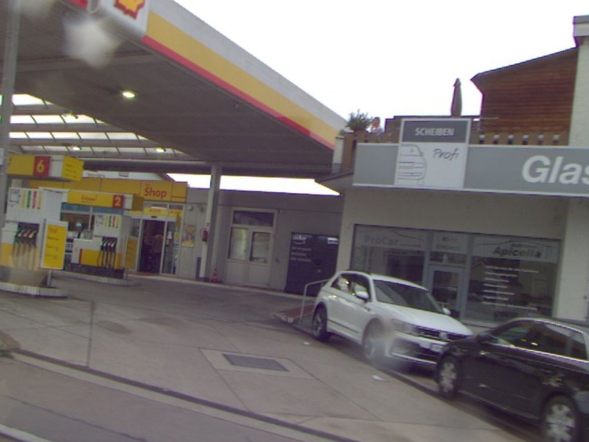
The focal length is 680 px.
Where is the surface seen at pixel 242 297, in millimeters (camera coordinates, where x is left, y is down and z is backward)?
(1757, 2453, -22744)

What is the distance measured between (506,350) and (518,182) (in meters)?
6.19

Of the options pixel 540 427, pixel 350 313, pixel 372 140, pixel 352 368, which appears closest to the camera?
pixel 540 427

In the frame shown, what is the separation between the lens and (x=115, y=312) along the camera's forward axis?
13.5 meters

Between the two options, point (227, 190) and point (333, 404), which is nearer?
point (333, 404)

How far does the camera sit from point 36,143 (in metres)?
27.3

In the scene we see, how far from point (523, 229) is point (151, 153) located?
16.1 meters

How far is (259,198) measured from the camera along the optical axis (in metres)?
26.1

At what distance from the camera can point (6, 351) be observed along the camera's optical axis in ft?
27.2

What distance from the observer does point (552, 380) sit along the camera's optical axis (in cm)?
786

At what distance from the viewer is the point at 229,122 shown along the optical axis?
747 inches

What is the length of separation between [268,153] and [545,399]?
1590 centimetres

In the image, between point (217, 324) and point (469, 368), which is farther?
point (217, 324)

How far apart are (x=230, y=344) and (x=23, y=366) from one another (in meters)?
4.74

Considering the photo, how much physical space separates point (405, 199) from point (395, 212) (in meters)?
0.39

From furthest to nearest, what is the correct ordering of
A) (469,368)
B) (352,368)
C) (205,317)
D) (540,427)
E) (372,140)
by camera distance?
(372,140) → (205,317) → (352,368) → (469,368) → (540,427)

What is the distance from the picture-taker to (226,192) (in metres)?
26.8

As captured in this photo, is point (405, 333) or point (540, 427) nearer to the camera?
point (540, 427)

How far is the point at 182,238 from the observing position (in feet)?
90.0

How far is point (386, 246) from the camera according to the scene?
57.6ft

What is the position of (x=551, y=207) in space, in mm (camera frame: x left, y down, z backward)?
(-5706, -262, -15979)

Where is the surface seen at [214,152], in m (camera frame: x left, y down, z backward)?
(2.85, -2.30, -24.02)

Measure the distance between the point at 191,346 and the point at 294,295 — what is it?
12855 millimetres
